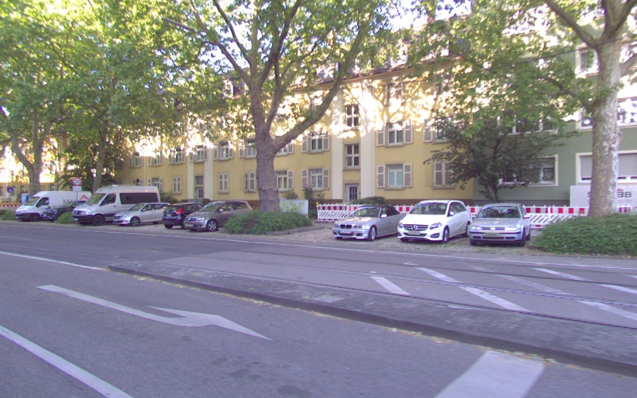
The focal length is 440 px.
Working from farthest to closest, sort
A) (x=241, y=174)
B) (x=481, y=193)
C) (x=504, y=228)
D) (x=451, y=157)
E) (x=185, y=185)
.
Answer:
(x=185, y=185), (x=241, y=174), (x=481, y=193), (x=451, y=157), (x=504, y=228)

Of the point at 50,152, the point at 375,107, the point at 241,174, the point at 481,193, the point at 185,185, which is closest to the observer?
the point at 481,193

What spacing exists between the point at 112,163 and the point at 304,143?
80.3ft

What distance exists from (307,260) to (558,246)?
7.91 metres

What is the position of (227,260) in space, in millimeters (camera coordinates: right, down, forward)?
(-2252, 1466, 10737)

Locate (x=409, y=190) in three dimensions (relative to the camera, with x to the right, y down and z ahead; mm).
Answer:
(6167, -585, 30242)

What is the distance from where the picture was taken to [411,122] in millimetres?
30085

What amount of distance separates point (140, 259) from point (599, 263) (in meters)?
11.2

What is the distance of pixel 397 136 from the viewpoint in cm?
3117

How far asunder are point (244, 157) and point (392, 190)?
14.5 metres

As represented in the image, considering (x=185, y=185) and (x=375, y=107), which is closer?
(x=375, y=107)

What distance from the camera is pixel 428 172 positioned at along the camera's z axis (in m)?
29.5

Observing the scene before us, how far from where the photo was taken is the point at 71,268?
951 centimetres

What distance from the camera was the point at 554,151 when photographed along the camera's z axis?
81.9ft

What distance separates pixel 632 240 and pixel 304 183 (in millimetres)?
24704

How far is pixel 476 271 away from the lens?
9.07 meters

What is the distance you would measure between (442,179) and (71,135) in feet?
126

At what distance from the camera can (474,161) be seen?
73.7 ft

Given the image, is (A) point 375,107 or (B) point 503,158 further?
(A) point 375,107

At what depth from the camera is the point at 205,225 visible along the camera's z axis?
22.0m

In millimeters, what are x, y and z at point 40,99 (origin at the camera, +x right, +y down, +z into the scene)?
(-16200, -5619, 24788)

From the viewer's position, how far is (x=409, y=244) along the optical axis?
16.3 metres

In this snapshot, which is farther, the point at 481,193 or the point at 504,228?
the point at 481,193
